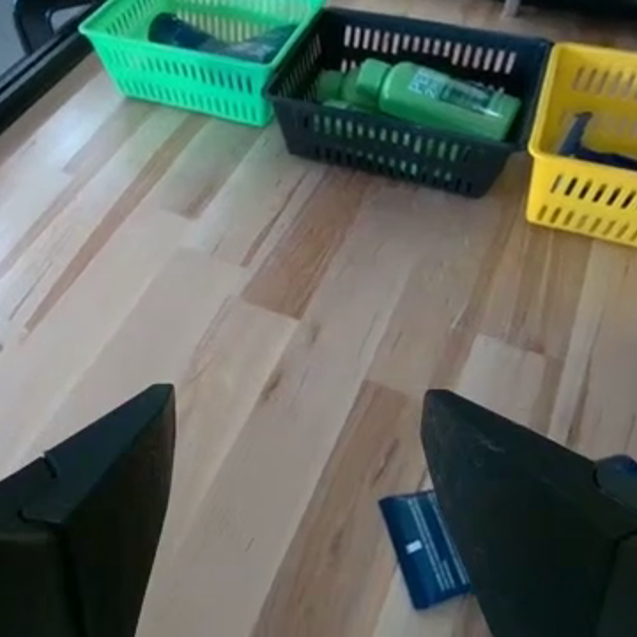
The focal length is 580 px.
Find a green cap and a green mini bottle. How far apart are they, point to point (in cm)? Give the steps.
Green cap: at (372, 71), depth ≈ 36.3 cm
Green mini bottle: at (427, 98), depth ≈ 34.7 cm
Difference across the image ≈ 3.8 cm
Depth difference = 36.3 - 34.7 = 1.6 cm
Distance = √(difference across the image² + depth difference²) = √(3.8² + 1.6²) = 4.1 cm
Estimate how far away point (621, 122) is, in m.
0.36
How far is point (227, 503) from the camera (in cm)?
25.9
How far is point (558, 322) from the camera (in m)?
0.30
